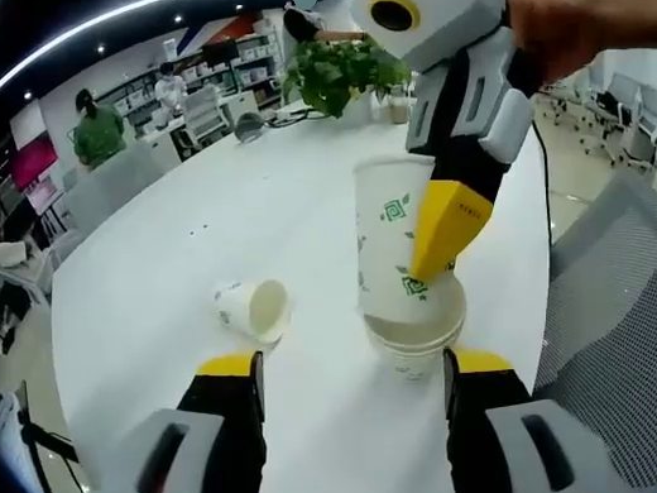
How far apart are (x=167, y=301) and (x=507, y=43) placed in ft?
1.656

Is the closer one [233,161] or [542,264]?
[542,264]

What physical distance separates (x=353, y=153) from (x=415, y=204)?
55.2cm

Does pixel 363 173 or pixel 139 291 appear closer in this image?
pixel 363 173

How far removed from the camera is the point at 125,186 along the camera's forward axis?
802 mm

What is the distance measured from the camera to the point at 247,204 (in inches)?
21.81

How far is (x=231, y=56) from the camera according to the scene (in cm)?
301.6

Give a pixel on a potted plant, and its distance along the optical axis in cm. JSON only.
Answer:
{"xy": [344, 70], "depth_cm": 63.2}

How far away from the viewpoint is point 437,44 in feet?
0.355

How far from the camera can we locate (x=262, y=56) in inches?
180.21

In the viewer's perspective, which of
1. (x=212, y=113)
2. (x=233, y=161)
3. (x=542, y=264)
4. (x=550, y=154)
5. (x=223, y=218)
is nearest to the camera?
(x=542, y=264)

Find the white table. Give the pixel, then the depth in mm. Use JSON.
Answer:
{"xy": [140, 291], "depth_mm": 416}

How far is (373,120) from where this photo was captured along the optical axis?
0.805 meters

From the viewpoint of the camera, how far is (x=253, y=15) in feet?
13.782

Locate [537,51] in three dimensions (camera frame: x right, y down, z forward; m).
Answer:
(0.128, -0.120, 0.092)

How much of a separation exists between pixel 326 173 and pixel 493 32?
510mm

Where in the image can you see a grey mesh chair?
[628,305]

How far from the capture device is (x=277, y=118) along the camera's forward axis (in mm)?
1053

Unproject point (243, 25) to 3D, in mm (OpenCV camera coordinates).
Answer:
(-2049, -4819, 4219)

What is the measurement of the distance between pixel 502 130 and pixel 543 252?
0.315 meters
